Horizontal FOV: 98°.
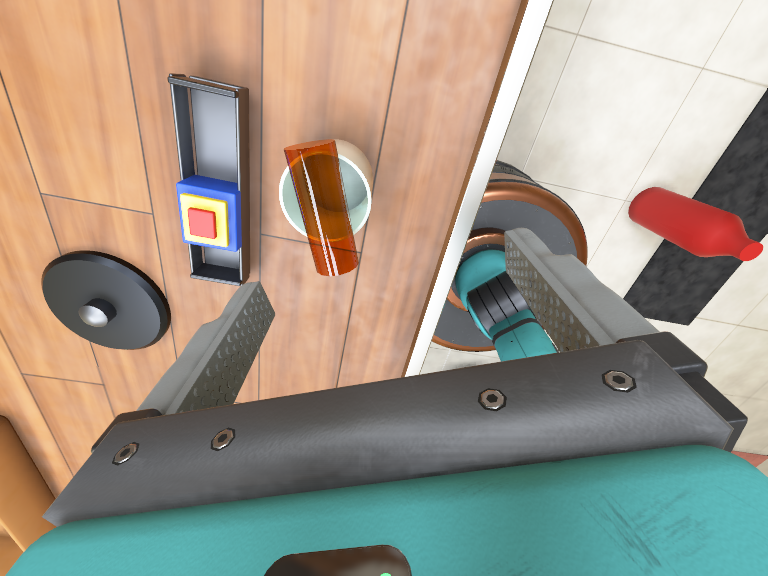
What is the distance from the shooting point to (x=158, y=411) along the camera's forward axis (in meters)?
0.090

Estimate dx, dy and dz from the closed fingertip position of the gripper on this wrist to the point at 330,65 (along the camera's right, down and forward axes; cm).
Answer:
(-5.2, -21.5, 17.7)

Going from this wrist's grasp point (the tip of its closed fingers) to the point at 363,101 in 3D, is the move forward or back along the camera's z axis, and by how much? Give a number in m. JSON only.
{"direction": "forward", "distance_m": 0.193}

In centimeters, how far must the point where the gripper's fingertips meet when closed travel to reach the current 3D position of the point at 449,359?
169.7

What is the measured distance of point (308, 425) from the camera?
0.061 meters

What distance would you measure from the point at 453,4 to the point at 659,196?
1330 mm

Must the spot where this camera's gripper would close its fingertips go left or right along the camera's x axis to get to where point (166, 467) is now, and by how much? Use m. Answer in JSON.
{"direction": "left", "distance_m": 0.039}

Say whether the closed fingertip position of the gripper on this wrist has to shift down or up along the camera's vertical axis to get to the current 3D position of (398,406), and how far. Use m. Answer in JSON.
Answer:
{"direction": "down", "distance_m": 0.027}

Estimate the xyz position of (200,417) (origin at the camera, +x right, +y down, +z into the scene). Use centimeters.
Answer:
(-3.8, 2.7, 6.9)

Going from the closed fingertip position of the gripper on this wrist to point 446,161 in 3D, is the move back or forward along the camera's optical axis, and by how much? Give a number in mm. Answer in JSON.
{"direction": "forward", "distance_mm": 223}

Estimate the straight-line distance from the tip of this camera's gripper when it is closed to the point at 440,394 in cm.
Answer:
9.6

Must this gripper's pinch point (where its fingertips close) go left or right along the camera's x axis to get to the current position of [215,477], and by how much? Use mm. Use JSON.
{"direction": "left", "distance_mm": 28}

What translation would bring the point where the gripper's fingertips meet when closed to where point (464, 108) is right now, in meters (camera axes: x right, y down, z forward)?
(0.086, -0.183, 0.196)

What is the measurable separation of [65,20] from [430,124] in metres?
0.361

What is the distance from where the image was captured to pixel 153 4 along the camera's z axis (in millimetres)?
306

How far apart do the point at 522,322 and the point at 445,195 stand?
1.343 feet

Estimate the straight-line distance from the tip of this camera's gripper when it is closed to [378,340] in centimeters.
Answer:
37.0

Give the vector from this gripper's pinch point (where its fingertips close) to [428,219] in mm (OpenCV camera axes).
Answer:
(56, -79, 259)

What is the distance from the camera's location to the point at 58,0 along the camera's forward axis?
0.305m

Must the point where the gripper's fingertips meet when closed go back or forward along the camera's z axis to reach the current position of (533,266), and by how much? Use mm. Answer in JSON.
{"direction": "back", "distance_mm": 39}
